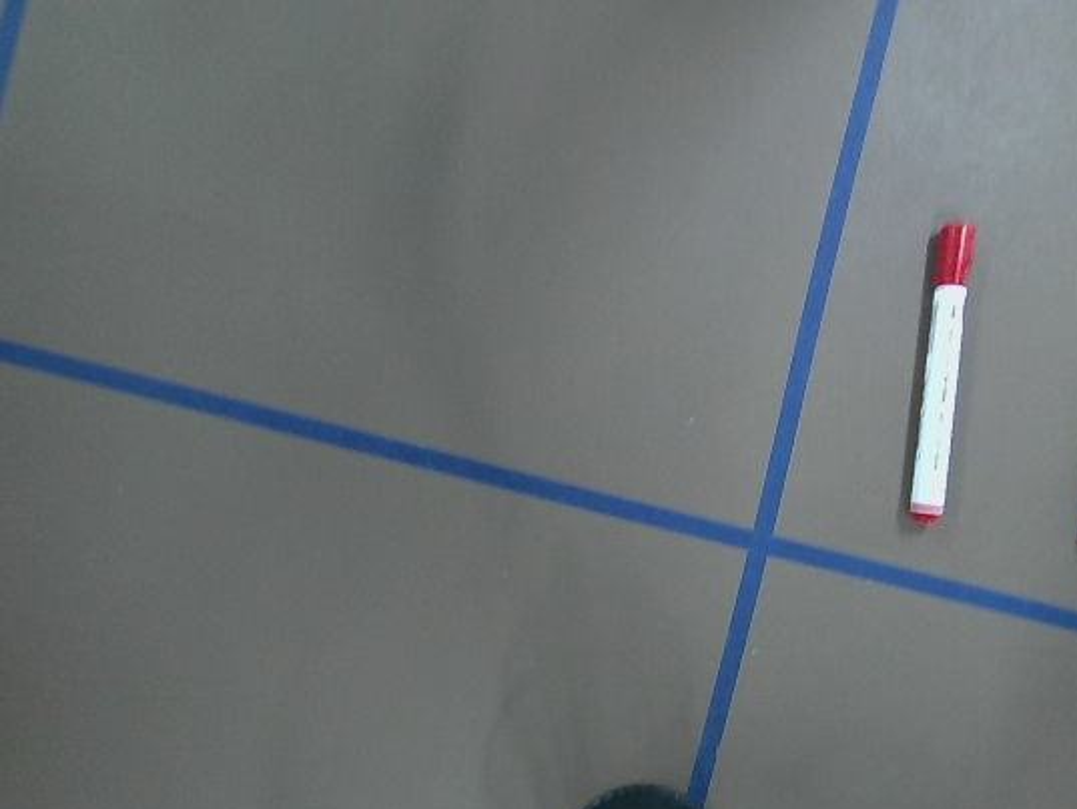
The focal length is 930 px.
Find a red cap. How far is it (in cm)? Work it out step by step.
Position in the image: (955, 255)
Opposite edges: (953, 283), (959, 223)
Span in the image = sqrt((959 - 953)**2 + (283 - 223)**2) = 60 px
Real span ~ 2.9 cm
Depth = focal length * real span / span in the image = 930 * 2.9 / 60 = 45.0 cm
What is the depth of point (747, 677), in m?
0.456
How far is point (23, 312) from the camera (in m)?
0.431
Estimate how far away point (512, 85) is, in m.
0.444
